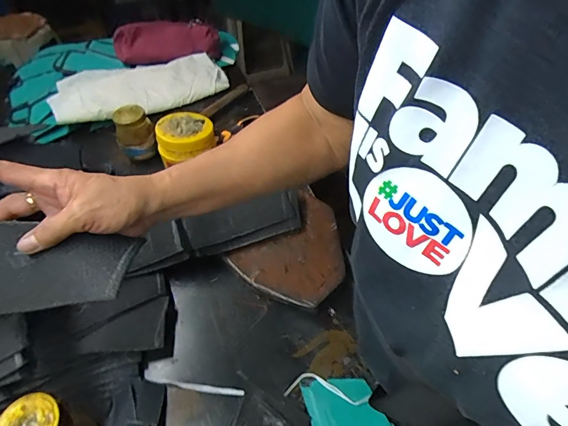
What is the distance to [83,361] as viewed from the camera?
1.553ft

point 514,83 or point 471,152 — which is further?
point 471,152

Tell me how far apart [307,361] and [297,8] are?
200.2 centimetres

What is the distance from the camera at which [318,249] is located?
1.862 feet

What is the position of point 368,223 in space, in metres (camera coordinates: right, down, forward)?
(0.055, 0.007, 0.264)

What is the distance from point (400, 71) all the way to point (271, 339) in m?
0.38

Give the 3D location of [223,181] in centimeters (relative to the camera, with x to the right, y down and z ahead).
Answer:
(-5.8, -3.0, 38.1)

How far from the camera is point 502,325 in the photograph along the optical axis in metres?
0.19

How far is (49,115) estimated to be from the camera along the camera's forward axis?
0.79 m

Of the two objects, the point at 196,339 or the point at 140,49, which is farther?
the point at 140,49

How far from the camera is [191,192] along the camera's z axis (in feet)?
1.21

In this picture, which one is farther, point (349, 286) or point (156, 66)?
point (156, 66)

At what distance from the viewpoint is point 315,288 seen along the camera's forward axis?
523mm

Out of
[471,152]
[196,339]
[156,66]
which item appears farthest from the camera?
[156,66]

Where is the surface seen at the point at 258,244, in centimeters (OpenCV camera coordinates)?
(-3.7, 4.6, 57.3)

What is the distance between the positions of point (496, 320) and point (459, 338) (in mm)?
33

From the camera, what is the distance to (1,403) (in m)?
0.45

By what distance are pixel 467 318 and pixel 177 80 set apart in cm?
77.8

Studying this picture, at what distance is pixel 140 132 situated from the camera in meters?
0.70

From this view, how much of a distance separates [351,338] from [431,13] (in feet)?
1.29

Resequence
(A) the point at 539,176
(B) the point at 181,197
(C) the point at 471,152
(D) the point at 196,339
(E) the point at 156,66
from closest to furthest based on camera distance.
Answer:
1. (A) the point at 539,176
2. (C) the point at 471,152
3. (B) the point at 181,197
4. (D) the point at 196,339
5. (E) the point at 156,66

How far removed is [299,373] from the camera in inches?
18.63
